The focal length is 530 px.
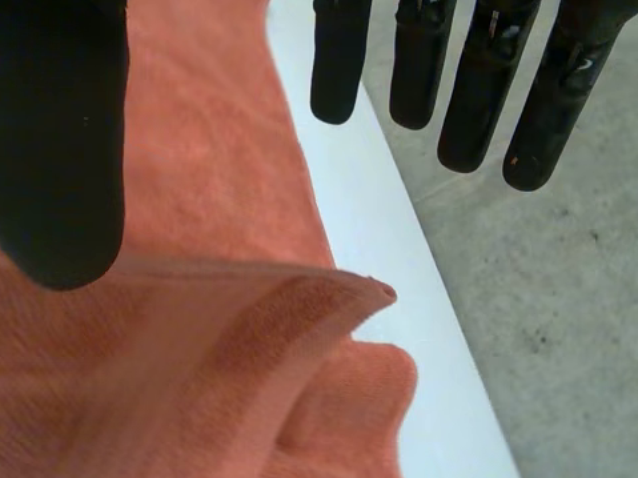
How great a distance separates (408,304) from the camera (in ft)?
1.648

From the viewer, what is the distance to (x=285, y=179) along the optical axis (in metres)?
0.429

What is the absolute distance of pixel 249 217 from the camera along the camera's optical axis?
367mm

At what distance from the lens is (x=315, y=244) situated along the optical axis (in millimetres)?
419

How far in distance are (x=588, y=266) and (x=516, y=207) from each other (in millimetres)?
99

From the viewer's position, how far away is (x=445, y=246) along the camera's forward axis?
0.615 meters

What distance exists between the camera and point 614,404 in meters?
0.485

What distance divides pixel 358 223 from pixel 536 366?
0.240m

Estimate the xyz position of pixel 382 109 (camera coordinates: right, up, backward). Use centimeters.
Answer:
(8.6, 17.2, -70.0)

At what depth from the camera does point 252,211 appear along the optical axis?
1.224 feet

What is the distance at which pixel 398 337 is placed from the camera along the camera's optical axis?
456 millimetres

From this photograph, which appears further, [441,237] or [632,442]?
[441,237]

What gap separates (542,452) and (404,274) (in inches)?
8.91

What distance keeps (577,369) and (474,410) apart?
0.110m

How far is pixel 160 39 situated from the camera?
1.261ft

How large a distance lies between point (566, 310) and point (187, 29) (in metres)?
0.442

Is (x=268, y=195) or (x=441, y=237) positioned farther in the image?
(x=441, y=237)

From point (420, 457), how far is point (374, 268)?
16.6 cm

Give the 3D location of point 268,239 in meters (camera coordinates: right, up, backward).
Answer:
(-0.035, 0.000, -0.373)

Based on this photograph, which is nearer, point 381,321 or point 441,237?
point 381,321

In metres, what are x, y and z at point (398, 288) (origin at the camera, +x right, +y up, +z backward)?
(0.077, -0.047, -0.502)
